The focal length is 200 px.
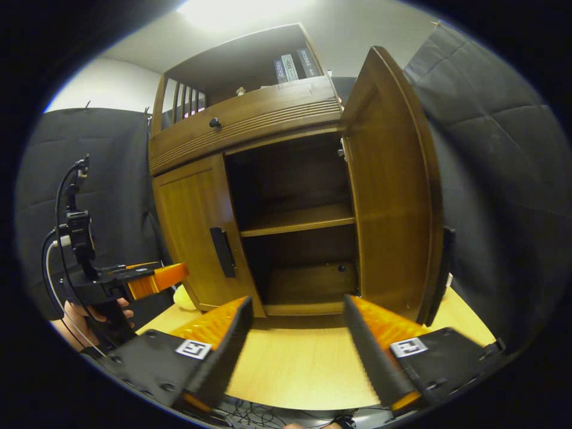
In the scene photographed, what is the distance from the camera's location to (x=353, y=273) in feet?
2.04

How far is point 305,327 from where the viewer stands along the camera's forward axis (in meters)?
0.49

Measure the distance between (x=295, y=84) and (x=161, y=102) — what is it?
19.91 inches

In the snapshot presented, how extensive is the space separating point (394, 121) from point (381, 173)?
0.256ft

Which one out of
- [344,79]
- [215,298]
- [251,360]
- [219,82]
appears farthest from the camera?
[344,79]

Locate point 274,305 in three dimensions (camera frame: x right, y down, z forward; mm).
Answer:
(-36, 309, 511)

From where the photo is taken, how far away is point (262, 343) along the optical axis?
0.44m

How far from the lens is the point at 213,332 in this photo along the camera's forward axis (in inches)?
3.41

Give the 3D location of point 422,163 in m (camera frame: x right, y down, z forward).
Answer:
(0.086, -0.038, 0.095)

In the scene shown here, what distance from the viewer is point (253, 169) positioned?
72.4cm

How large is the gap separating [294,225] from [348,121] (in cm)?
26.7

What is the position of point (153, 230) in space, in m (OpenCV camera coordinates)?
(-0.780, 0.098, 0.923)

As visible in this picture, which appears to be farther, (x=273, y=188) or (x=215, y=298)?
(x=273, y=188)

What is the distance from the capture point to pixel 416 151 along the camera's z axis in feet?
0.32

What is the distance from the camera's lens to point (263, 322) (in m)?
0.55

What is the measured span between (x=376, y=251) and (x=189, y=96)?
101.7cm

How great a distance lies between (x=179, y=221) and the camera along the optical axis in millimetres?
473

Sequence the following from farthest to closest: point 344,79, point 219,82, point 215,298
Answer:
1. point 344,79
2. point 219,82
3. point 215,298

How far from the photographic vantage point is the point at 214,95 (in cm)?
73.6

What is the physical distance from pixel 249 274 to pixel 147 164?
103.6 centimetres

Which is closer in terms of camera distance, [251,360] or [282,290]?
[251,360]

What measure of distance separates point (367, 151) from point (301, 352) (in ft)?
1.77
